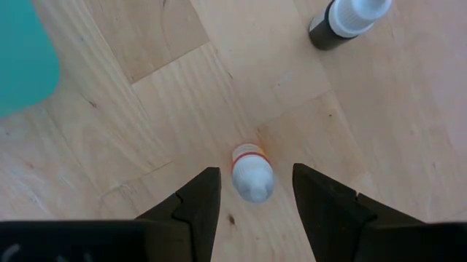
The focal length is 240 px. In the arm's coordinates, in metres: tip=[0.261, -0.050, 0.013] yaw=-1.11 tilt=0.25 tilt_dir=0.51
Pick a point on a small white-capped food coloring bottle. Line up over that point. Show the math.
Small white-capped food coloring bottle: at (251, 173)
Going straight down, the gripper lands at: (257, 172)
Offset right in the picture: about -0.004 m
Offset up in the picture: about 0.004 m
Picture right, in the arm's axes = (cos(yaw), sin(yaw)) = (cos(-1.11), sin(-1.11)) = (0.445, -0.896)
Picture up, in the arm's axes = (-sin(yaw), cos(yaw)) = (0.896, 0.445)
Move = offset right * picture right + offset up * picture up = -0.004 * (0.445, -0.896) + 0.004 * (0.896, 0.445) = (0.002, 0.005) m
Target = tip + move = (0.261, -0.050) + (0.002, 0.005) = (0.263, -0.045) m
Distance to move = sqrt(0.002^2 + 0.005^2) = 0.005 m
Lined up before moving (within 0.02 m)? 0.005 < 0.02, so yes
